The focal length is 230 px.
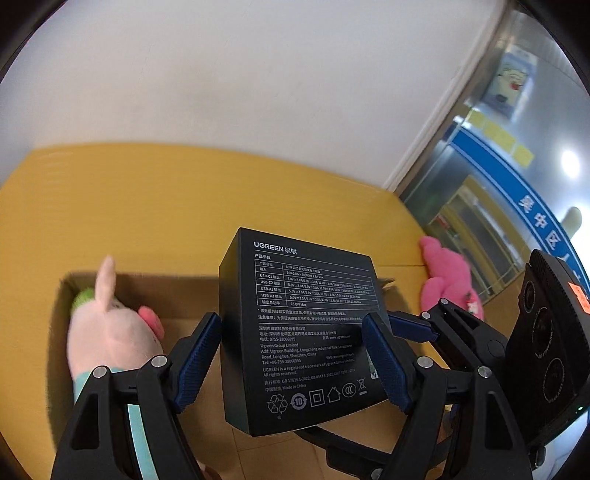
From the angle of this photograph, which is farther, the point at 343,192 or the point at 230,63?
the point at 343,192

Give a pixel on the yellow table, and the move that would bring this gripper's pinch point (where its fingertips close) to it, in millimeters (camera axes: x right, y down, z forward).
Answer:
[184,207], offset (-197, -121, 249)

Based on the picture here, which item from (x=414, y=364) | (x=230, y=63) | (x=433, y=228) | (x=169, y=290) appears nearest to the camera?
(x=414, y=364)

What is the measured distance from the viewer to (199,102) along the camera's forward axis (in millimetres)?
442

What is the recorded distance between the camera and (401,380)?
0.231 ft

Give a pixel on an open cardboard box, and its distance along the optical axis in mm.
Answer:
[192,299], 226 mm

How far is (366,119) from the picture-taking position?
60.7 centimetres

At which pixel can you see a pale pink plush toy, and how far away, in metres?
[111, 329], 0.129 metres

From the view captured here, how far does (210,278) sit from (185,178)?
0.322 m

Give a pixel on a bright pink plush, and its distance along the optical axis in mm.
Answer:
(448,275), 481 mm

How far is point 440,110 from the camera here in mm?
598

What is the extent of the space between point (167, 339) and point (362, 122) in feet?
2.468

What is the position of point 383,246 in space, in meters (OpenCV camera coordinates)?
(0.244, -0.022, 0.566)

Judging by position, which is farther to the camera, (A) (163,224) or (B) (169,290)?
(A) (163,224)

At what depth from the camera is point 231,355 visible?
0.101 m

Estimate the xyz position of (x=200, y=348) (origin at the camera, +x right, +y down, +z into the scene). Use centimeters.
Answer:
(-4.0, 4.1, 8.8)

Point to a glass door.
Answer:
(516, 185)

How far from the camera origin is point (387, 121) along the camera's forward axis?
0.625m

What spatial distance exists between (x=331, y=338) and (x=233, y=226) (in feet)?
1.060

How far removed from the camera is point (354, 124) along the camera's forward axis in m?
0.616

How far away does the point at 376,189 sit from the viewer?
32.89 inches

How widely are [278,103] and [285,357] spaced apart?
2.010ft

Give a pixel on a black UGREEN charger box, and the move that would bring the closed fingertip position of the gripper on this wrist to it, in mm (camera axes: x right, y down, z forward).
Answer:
(306,329), offset (8, 3, -20)
